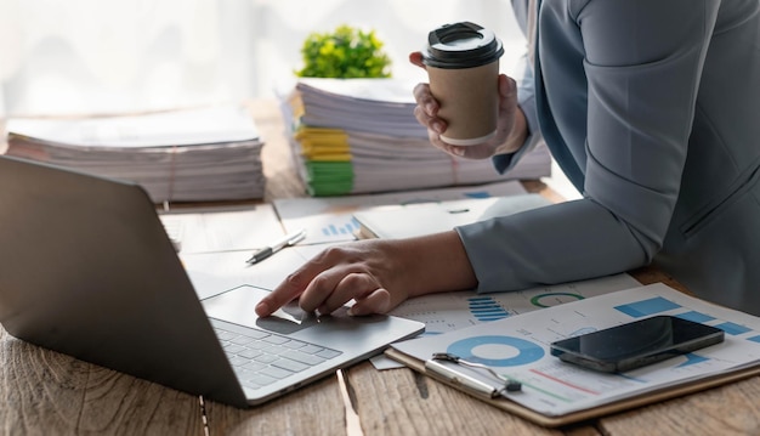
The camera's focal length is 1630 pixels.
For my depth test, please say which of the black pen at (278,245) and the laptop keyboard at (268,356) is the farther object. the black pen
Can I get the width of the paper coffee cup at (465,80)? 0.07 m
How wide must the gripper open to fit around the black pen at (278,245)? 0.01 m
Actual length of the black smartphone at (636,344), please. 0.15 m
